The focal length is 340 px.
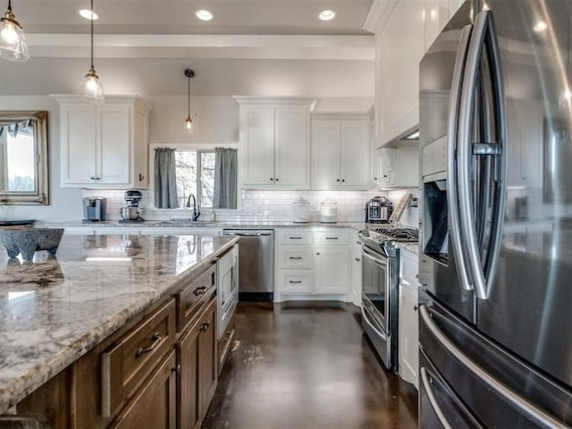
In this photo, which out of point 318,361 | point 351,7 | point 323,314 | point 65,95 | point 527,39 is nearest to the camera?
point 527,39

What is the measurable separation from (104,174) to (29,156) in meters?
1.30

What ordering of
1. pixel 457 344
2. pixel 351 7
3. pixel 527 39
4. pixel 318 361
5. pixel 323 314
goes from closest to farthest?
pixel 527 39 < pixel 457 344 < pixel 318 361 < pixel 351 7 < pixel 323 314

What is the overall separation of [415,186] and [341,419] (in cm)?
191

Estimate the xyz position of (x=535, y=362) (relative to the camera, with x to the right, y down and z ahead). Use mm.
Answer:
(526, 312, 711)

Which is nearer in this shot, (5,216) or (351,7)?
(351,7)

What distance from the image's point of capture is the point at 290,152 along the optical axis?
440 cm

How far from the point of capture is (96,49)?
3.88 m

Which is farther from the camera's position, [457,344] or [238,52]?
[238,52]

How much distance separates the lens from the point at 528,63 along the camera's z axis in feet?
2.40

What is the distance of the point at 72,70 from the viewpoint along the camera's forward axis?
4.44m

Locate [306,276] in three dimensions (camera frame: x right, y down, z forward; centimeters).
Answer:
(24, 75, 413)

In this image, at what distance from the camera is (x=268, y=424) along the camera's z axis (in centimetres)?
184

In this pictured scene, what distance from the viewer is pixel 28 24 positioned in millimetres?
3477

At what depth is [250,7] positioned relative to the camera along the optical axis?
121 inches

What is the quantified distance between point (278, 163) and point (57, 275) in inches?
134

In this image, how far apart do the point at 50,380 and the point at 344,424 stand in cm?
166

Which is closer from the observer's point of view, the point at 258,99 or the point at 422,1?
the point at 422,1

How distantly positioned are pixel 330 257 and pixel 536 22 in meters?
3.52

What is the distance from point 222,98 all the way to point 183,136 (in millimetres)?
755

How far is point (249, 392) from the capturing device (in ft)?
7.02

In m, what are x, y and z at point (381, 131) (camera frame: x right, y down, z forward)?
(0.82, -0.71, 2.91)

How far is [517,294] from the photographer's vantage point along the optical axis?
77cm
